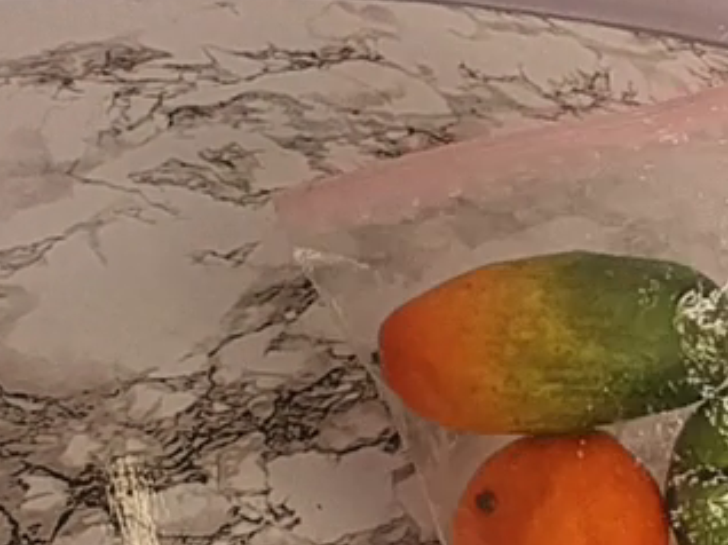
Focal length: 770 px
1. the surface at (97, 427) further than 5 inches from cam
yes
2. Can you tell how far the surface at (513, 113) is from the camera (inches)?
20.4 inches
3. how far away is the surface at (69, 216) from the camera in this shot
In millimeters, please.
353 millimeters
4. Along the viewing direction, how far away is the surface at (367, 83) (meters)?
0.480 meters
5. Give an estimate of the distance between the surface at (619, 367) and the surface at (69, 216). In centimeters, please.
26.4 centimeters
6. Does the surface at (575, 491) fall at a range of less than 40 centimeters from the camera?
yes
